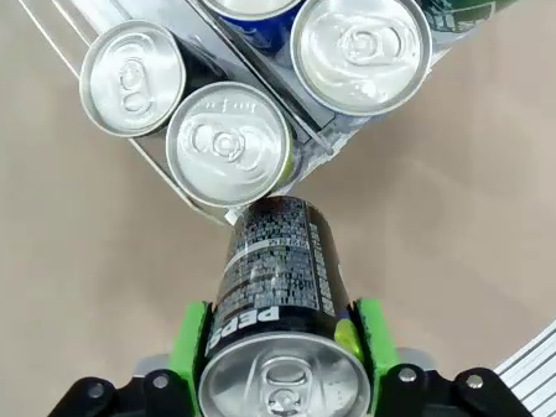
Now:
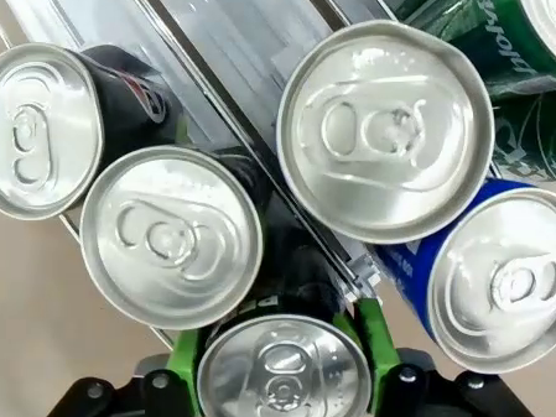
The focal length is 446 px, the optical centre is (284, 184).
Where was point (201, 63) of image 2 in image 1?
out of view
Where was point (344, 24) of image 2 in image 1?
out of view
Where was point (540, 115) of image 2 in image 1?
out of view
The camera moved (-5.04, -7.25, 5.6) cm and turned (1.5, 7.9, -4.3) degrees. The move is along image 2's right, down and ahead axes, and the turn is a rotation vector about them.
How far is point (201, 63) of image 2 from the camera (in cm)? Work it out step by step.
Same point in image 1: out of view, so can't triangulate
Depth ≈ 23.1 cm
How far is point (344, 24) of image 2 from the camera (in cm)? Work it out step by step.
Same point in image 1: out of view, so can't triangulate
Depth ≈ 22.7 cm
